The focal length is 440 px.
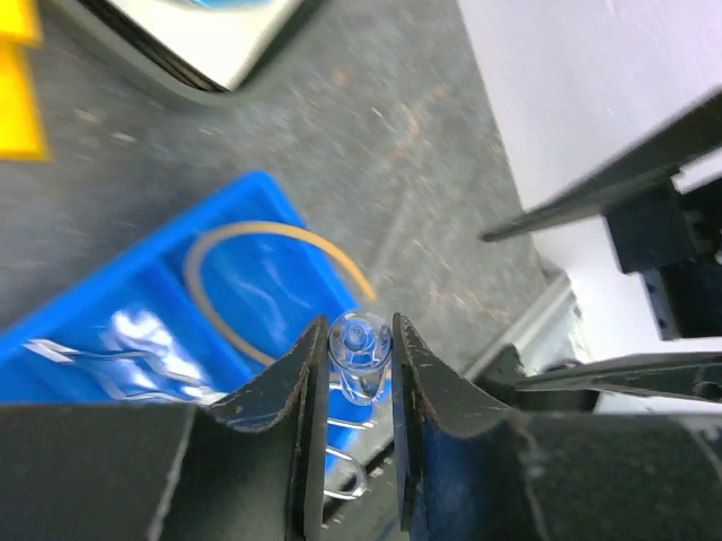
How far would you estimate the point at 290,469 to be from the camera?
70mm

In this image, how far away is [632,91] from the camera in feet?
1.840

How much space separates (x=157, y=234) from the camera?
25.3 centimetres

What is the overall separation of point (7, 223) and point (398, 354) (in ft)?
0.952

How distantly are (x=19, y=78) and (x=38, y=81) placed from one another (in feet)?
0.060

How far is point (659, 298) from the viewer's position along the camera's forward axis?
236 millimetres

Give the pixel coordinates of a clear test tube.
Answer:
[361,354]

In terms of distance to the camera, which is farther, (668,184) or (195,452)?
(668,184)

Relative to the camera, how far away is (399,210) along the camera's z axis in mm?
503

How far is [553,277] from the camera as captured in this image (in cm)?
72.5

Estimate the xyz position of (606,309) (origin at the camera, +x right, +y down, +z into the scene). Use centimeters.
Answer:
(39.1, 6.1, 72.0)

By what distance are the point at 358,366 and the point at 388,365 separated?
0.011 m

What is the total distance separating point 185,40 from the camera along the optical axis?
0.327 m

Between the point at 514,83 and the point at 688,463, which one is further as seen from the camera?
the point at 514,83

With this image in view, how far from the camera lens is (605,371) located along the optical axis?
20.7cm

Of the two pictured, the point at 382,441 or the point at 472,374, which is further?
the point at 472,374

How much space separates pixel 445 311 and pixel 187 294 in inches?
12.12

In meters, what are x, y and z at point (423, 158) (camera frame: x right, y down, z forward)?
(0.068, -0.139, 0.538)
